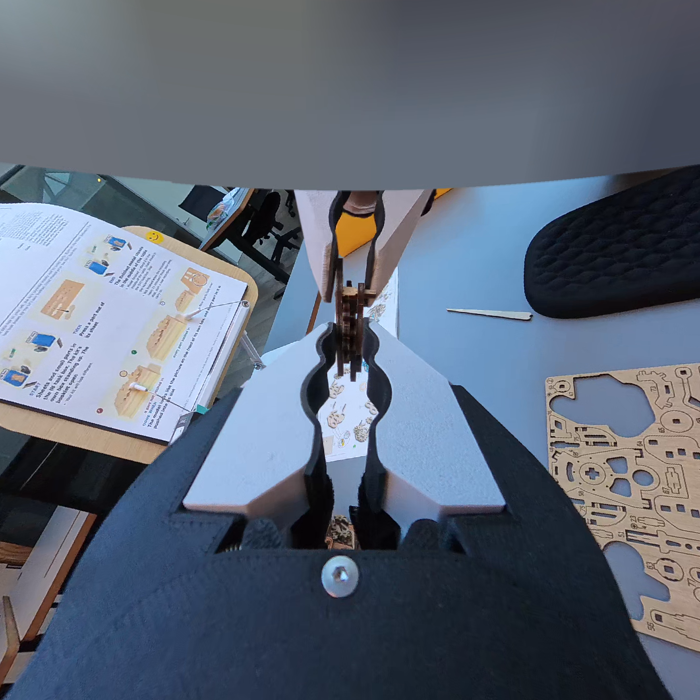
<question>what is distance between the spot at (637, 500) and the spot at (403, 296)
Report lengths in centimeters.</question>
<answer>34.7</answer>
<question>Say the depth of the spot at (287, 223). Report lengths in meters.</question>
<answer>4.058</answer>
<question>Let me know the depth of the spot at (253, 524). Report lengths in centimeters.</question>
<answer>6.0</answer>
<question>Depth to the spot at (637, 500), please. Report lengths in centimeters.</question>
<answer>20.7</answer>
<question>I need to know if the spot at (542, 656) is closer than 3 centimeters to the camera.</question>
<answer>no</answer>
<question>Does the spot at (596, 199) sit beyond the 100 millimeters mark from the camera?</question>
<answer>yes</answer>
